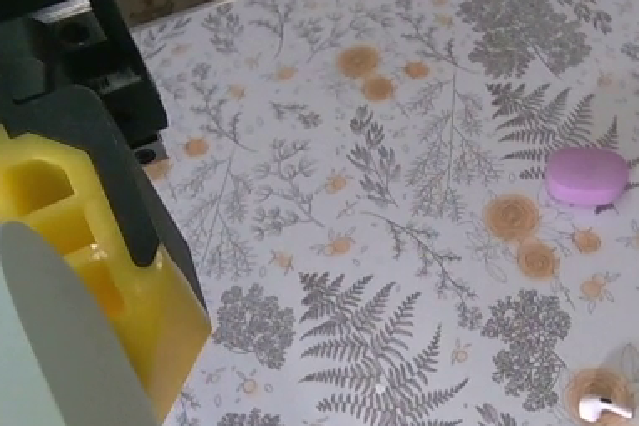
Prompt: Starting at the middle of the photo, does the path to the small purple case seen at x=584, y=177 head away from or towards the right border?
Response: towards

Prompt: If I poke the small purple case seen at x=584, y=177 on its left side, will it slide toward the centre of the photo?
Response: no

